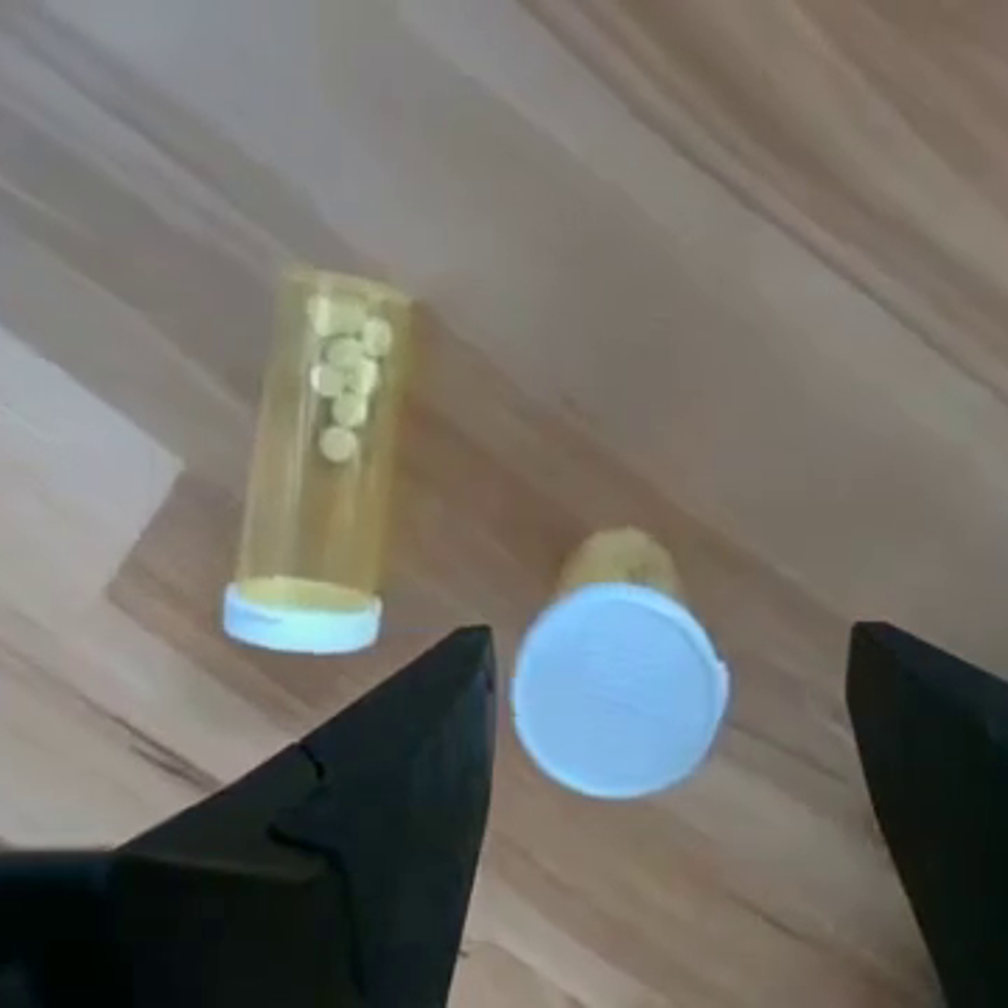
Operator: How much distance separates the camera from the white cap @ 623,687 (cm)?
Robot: It's 11.2cm away.
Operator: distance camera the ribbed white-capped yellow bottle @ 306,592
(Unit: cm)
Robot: 16.1cm.
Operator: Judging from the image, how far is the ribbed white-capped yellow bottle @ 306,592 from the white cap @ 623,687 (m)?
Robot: About 0.074m, straight-line.
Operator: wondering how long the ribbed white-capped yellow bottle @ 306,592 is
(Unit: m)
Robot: That's around 0.069m.
